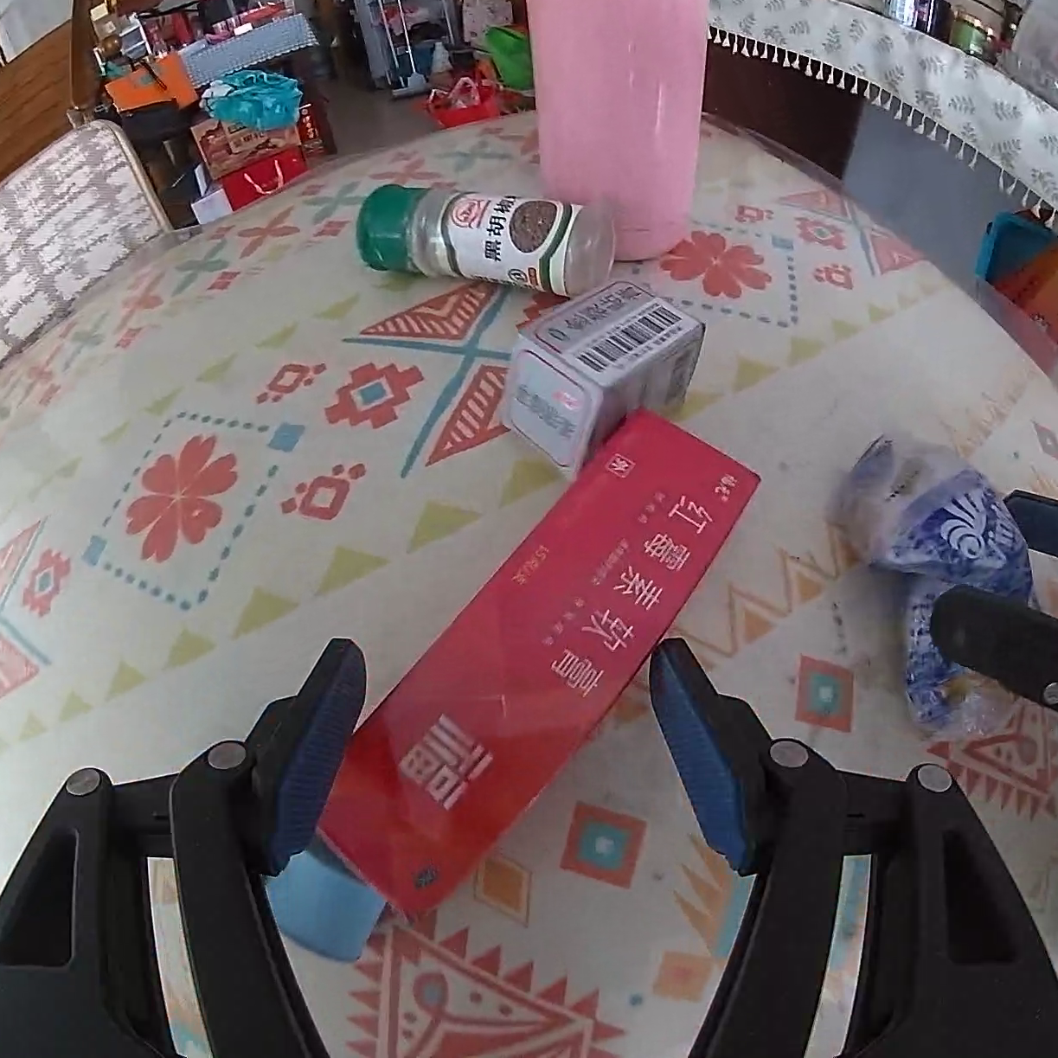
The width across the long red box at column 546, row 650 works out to 0.039 m.
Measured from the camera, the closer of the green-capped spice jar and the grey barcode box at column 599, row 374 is the grey barcode box.
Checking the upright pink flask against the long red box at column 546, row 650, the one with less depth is the long red box.
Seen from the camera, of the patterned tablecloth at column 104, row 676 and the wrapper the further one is the patterned tablecloth.
